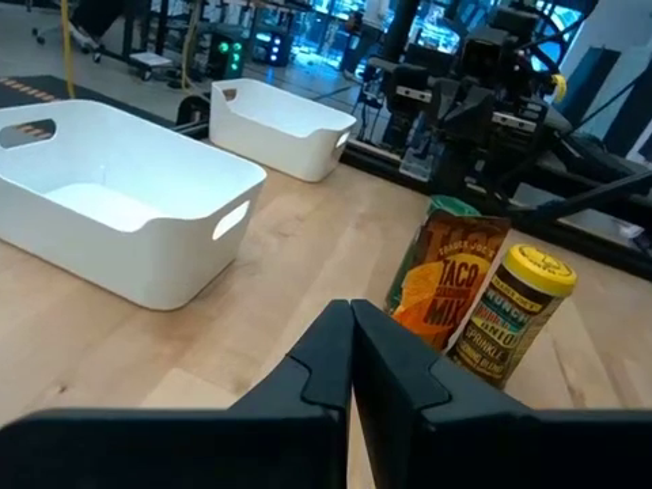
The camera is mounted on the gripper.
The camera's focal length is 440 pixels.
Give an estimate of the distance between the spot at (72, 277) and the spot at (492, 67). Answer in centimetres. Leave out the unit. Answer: 48.9
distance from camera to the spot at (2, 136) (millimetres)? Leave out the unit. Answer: 329
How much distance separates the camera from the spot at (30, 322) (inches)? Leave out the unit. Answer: 10.1
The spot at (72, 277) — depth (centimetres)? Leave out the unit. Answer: 30.2
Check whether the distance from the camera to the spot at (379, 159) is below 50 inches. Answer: yes
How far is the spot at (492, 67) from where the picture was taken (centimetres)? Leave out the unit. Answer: 52.1
